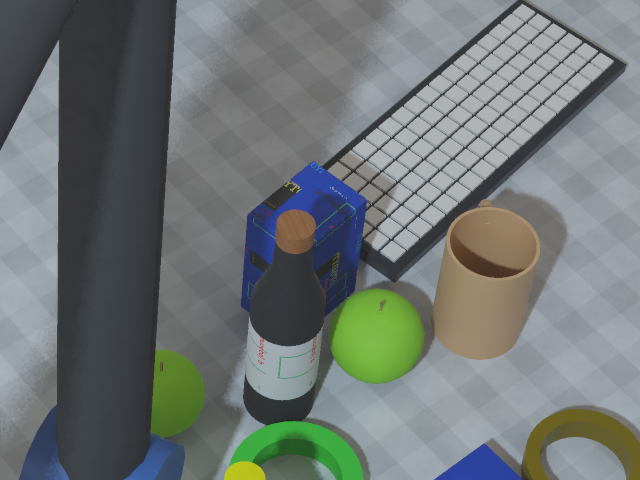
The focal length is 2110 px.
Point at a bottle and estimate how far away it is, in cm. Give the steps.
Location: (285, 327)
Edge pixels: (249, 314), (323, 320)
Size in pixels = sqrt((323 - 249)^2 + (320 - 314)^2) = 74 px
Actual size ≈ 5.9 cm
Distance from the camera = focal length * actual size / size in pixels = 2110 * 5.9 / 74 = 168.2 cm
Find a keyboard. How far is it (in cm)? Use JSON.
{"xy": [467, 131], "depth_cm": 196.5}
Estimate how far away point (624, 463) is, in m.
1.758
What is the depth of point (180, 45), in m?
2.031
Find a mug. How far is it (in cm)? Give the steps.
Location: (479, 301)
Edge pixels: (464, 357), (502, 209)
Size in pixels = sqrt((502 - 464)^2 + (357 - 209)^2) = 153 px
Actual size ≈ 13.5 cm
Distance from the camera = focal length * actual size / size in pixels = 2110 * 13.5 / 153 = 186.2 cm
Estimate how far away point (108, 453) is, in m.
1.458
